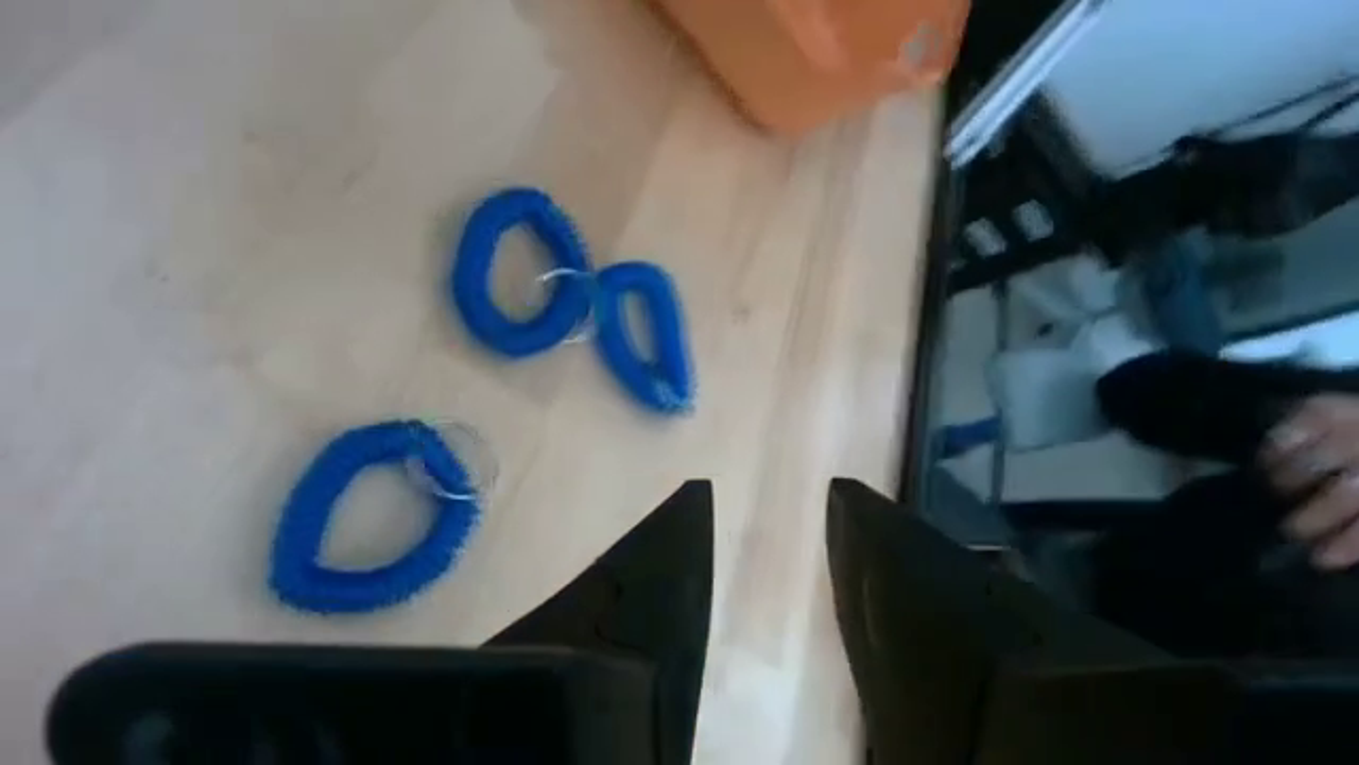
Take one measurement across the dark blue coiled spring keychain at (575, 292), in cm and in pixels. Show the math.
Physical size ≈ 8.5 cm
Opposite edges: (457, 248), (684, 333)
Size in pixels = √((684 − 457)² + (333 − 248)²) = 242 px
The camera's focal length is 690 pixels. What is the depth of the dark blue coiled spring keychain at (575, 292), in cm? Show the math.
Depth = focal length × physical size ÷ size in pixels = 690 × 8.5 ÷ 242 = 24.2 cm
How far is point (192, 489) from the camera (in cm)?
15.4
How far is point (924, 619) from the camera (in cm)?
6.3
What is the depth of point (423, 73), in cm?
21.6
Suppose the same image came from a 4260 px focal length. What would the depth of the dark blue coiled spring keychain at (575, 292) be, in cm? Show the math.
Depth = focal length × physical size ÷ size in pixels = 4260 × 8.5 ÷ 242 = 149.6 cm
